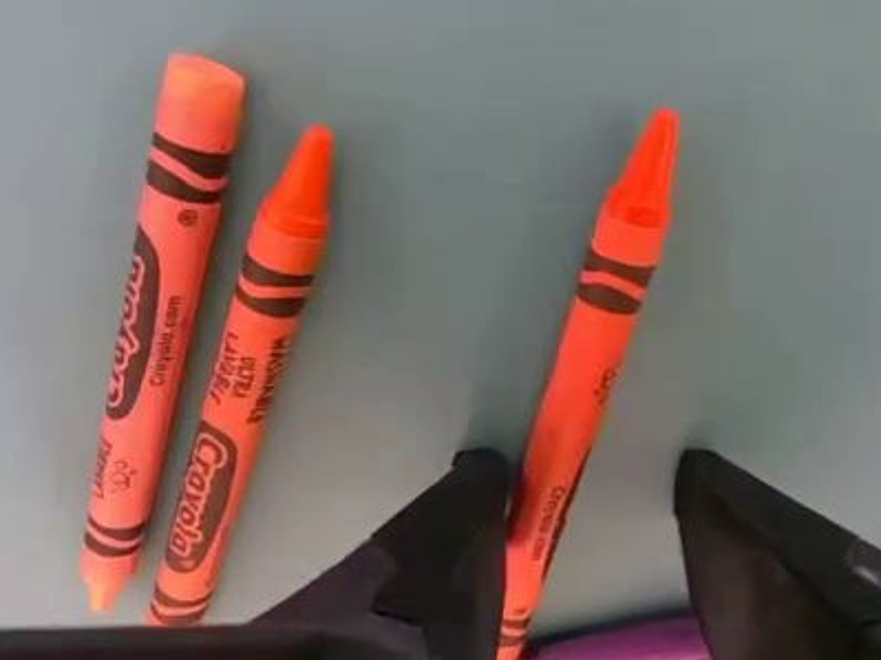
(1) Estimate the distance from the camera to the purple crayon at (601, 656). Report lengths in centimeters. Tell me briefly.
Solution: Somewhere near 11.5 cm.
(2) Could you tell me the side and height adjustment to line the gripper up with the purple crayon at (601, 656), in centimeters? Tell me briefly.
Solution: I'd say 0.2 cm right and 2.9 cm down.
